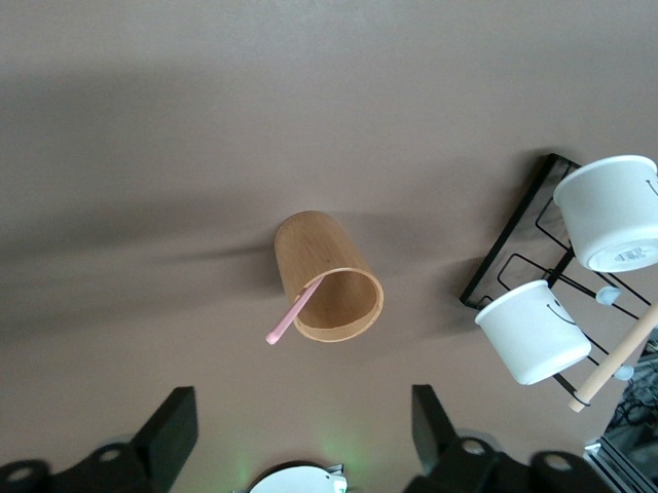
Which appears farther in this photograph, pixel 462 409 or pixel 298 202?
pixel 462 409

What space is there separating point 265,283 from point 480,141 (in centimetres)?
29.5

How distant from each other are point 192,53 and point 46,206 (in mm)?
196

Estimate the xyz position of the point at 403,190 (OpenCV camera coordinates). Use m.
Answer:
(0.082, -0.066, 0.454)

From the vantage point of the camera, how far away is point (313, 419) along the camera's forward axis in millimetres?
595

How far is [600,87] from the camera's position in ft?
1.503

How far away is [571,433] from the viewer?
817 millimetres

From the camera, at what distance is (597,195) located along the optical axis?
1.254ft

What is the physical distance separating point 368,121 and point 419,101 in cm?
5.8

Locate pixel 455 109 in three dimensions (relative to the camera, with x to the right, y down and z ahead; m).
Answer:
(0.134, -0.149, 0.425)

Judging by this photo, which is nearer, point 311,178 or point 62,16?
point 62,16

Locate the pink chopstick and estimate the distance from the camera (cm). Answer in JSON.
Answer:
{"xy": [298, 308], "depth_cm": 29.2}

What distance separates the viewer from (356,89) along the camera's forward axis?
0.388 metres

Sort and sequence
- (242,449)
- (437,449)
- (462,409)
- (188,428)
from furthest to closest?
(462,409) → (242,449) → (188,428) → (437,449)

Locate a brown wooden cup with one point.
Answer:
[327,277]

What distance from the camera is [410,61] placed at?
389 millimetres

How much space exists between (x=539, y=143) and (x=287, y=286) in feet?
1.139

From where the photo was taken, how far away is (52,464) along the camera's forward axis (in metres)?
0.507

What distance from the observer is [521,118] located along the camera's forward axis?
450 millimetres

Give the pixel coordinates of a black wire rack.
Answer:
(508, 247)
